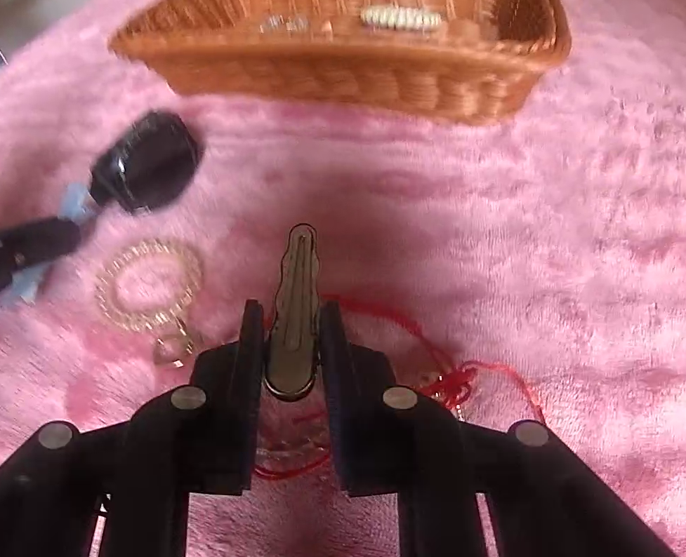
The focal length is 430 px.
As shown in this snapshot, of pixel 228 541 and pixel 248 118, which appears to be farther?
pixel 248 118

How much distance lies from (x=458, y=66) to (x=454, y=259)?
8.9cm

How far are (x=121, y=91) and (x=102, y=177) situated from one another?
6.19 inches

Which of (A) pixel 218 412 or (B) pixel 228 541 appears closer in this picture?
(A) pixel 218 412

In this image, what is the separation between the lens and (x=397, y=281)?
172 millimetres

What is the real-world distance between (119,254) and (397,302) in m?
0.134

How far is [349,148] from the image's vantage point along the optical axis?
0.732 feet

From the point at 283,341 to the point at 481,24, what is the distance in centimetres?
30.1

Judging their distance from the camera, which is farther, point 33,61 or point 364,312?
point 33,61

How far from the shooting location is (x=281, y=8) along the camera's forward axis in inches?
13.13

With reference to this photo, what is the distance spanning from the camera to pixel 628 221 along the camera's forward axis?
0.573 feet

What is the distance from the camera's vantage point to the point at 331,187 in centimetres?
20.7

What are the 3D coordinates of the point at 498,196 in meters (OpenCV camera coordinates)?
(0.074, -0.036, 0.193)

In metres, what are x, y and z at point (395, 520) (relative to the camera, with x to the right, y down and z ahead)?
(0.018, 0.076, 0.120)

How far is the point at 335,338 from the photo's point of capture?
0.347 feet

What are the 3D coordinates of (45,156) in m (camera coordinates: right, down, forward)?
(-0.220, -0.084, 0.257)

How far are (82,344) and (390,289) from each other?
0.134 m

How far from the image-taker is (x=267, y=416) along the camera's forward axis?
0.144 m

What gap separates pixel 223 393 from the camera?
0.278ft

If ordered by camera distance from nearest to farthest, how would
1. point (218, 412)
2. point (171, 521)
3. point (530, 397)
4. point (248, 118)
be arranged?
1. point (171, 521)
2. point (218, 412)
3. point (530, 397)
4. point (248, 118)

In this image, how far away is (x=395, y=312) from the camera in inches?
6.46

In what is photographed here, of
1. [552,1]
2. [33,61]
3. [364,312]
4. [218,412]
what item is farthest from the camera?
[33,61]

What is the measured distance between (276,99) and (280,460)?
0.707 feet
